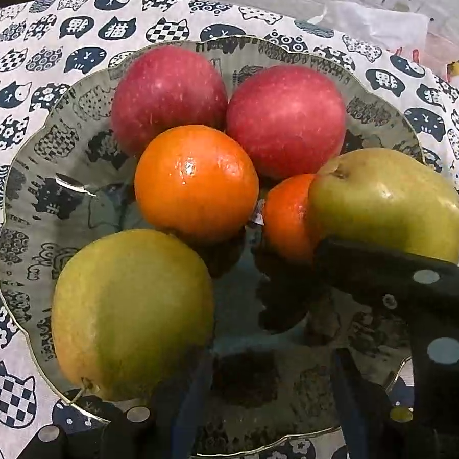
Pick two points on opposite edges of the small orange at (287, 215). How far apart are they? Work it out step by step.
Actual size ≈ 4.1 cm
Edges: (287, 260), (288, 178)
Size in pixels = sqrt((288 - 287)^2 + (260 - 178)^2) = 82 px
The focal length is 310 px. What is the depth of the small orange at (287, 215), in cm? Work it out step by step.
Depth = focal length * actual size / size in pixels = 310 * 4.1 / 82 = 15.5 cm
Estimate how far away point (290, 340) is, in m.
0.176
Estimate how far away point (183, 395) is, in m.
0.082
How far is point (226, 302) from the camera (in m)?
0.177
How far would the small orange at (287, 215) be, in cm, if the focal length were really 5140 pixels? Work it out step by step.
Depth = focal length * actual size / size in pixels = 5140 * 4.1 / 82 = 257.0 cm
